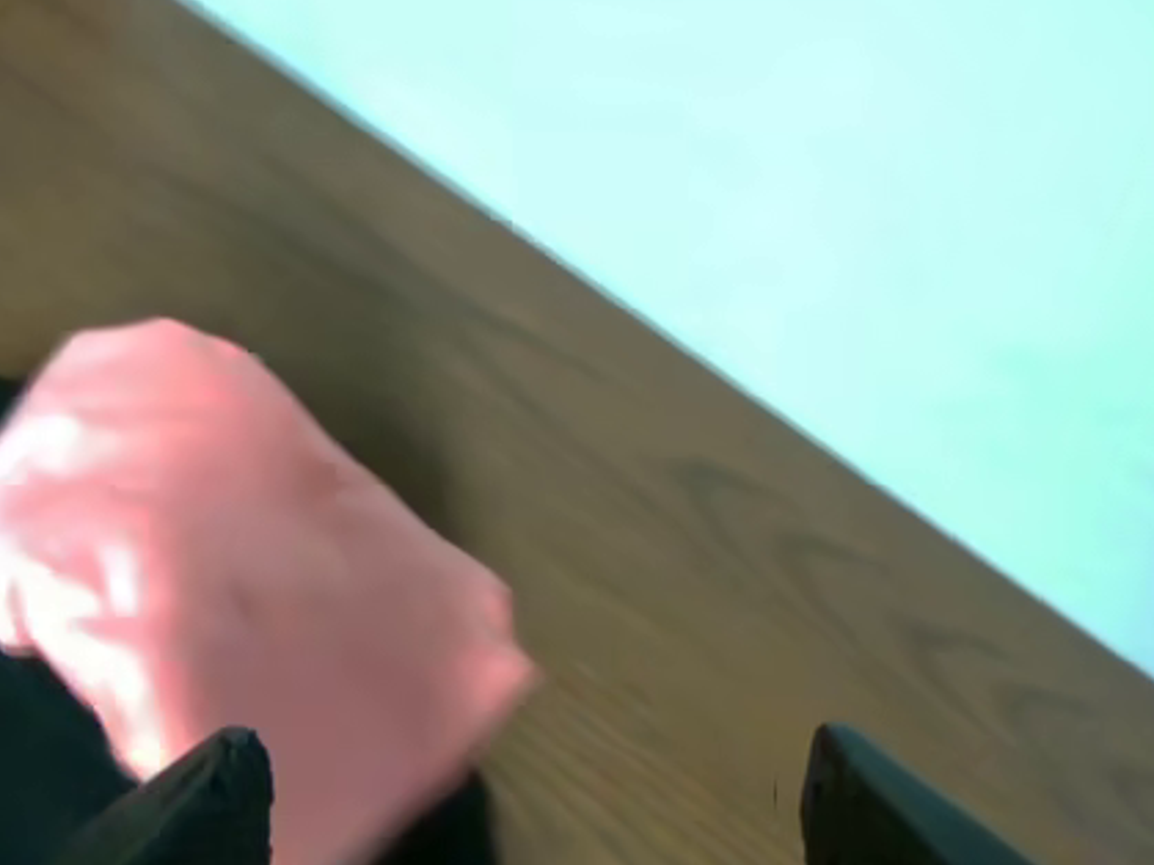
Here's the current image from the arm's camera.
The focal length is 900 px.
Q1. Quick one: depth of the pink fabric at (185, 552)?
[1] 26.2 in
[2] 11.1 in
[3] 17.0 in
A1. 2

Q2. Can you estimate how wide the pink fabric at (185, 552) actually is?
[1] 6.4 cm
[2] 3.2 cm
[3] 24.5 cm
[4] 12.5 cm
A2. 4

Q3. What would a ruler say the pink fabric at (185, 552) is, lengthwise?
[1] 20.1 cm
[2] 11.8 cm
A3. 1

